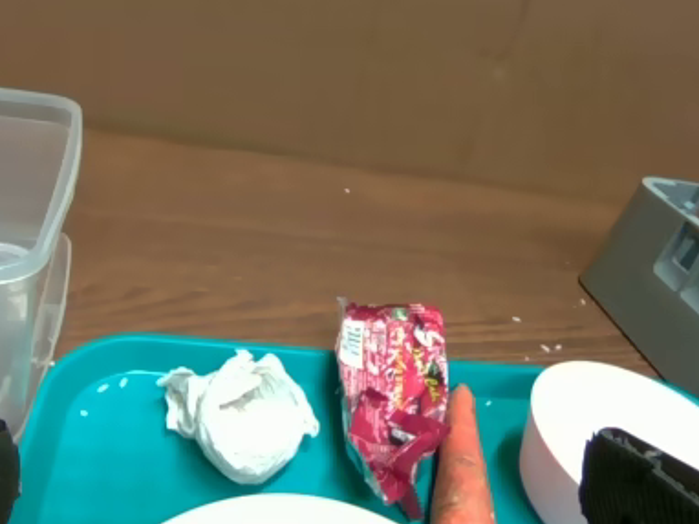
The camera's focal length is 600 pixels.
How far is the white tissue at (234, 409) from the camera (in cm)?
27.9
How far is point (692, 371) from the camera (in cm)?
40.6
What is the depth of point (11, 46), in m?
0.55
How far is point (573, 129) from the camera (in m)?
0.67
